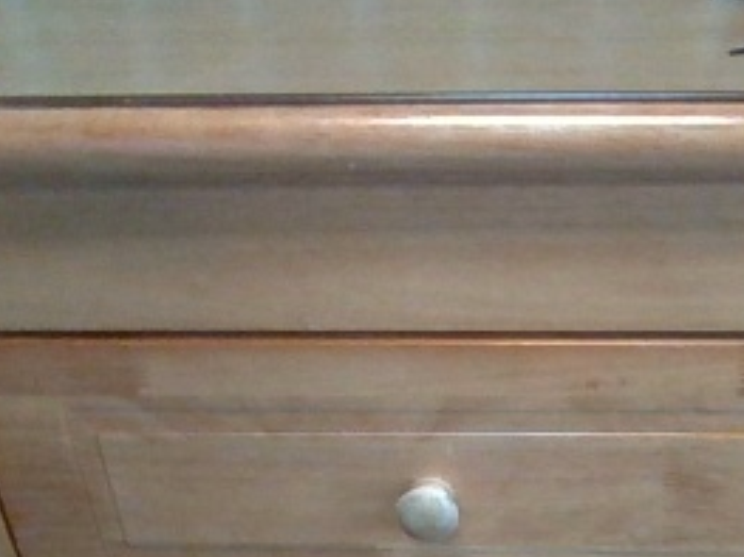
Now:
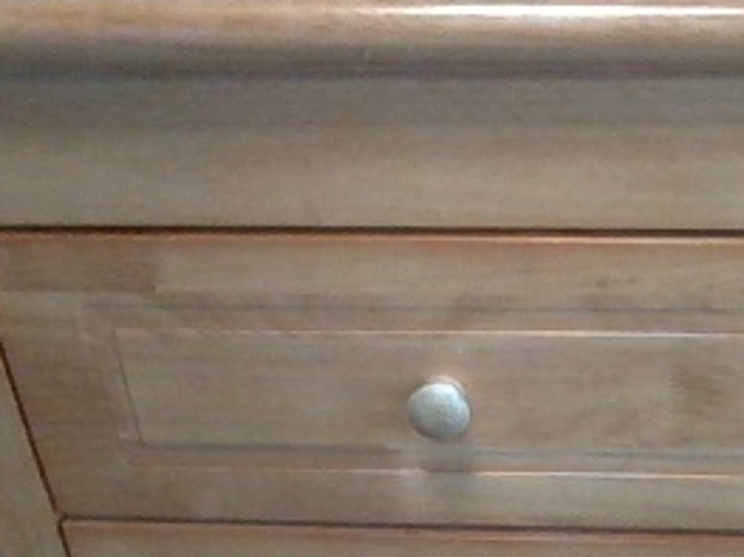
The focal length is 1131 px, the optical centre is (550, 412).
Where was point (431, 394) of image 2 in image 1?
[420, 496]
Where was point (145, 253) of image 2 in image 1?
[129, 357]
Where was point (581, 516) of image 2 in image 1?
out of view
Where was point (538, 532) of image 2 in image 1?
out of view
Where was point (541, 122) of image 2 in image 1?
[529, 229]
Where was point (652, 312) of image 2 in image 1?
[643, 412]
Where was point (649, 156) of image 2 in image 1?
[638, 261]
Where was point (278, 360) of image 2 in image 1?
[265, 461]
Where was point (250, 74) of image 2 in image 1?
[234, 183]
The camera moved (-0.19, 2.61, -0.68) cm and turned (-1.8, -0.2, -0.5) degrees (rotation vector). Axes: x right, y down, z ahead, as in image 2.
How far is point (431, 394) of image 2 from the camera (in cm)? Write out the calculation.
Same point in image 1: (420, 496)
Lens distortion: small
Without the rotation = (420, 496) rotated by (1.8, 0.2, 0.5) degrees = (424, 459)
Parallax in y = 459 − 394 = 65 px
Pixels from centre = 459 − 412 = 47 px
Depth = (focal length × move down − pixels from centre × move ahead) ÷ parallax = (1131 × 2.61 − 47 × (-0.68)) ÷ 65 = (2951.91 − (-31.96)) ÷ 65 = 2983.87 ÷ 65 = 45.9 cm
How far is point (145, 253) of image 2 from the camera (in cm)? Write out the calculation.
Same point in image 1: (129, 357)
Lens distortion: small
Without the rotation = (129, 357) rotated by (1.8, 0.2, 0.5) degrees = (133, 318)
Parallax in y = 318 − 253 = 65 px
Pixels from centre = 318 − 412 = -94 px
Depth = (focal length × move down − pixels from centre × move ahead) ÷ parallax = (1131 × 2.61 − (-94) × (-0.68)) ÷ 65 = (2951.91 − 63.92) ÷ 65 = 2887.99 ÷ 65 = 44.4 cm
